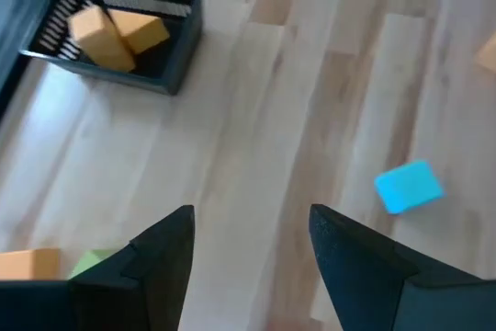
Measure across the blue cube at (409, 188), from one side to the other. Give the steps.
Actual size ~ 3.0 cm
Opposite edges: (400, 166), (416, 206)
Size in pixels = sqrt((416 - 400)**2 + (206 - 166)**2) = 43 px
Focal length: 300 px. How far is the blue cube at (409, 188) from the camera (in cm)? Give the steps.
Distance = focal length * actual size / size in pixels = 300 * 3.0 / 43 = 20.9 cm
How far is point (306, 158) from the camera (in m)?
0.258
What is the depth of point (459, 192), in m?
0.230
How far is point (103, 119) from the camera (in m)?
0.305
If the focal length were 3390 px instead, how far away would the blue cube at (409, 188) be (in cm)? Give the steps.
Distance = focal length * actual size / size in pixels = 3390 * 3.0 / 43 = 236.5 cm
